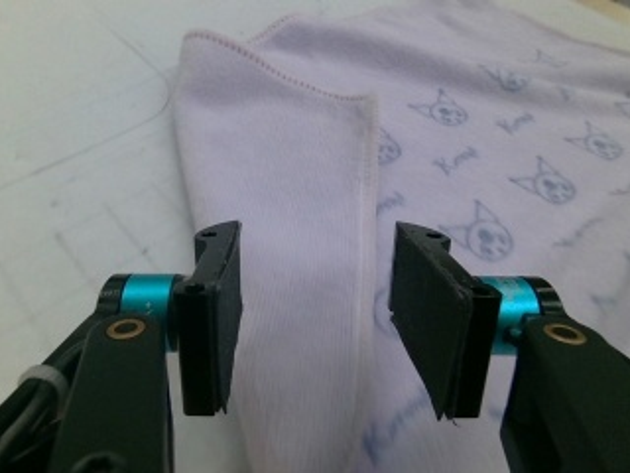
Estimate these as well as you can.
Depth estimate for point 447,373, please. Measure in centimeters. 7.8 centimeters
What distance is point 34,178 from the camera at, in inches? 5.9 inches
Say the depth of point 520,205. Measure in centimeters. 19.5 centimeters
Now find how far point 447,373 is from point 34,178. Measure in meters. 0.155 meters
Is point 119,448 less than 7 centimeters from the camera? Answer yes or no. yes
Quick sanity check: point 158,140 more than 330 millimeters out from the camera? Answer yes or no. no
